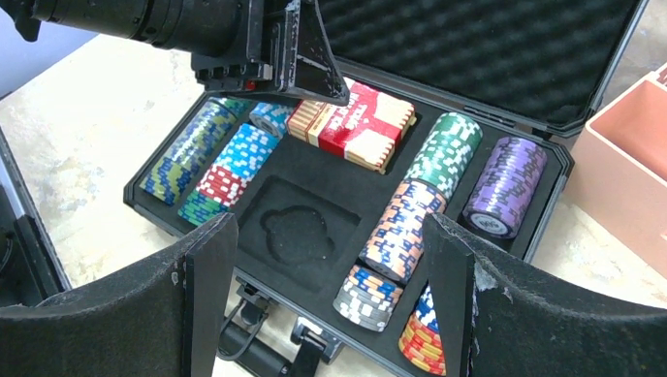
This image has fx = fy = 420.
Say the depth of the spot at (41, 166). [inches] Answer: 19.3 in.
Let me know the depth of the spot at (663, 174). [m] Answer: 0.334 m.
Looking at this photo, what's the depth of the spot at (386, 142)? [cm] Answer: 34.2 cm.
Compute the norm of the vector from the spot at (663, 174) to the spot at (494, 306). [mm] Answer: 343 mm.
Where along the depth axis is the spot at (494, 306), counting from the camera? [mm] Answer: 85 mm.
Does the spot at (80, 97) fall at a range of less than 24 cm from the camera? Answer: No.
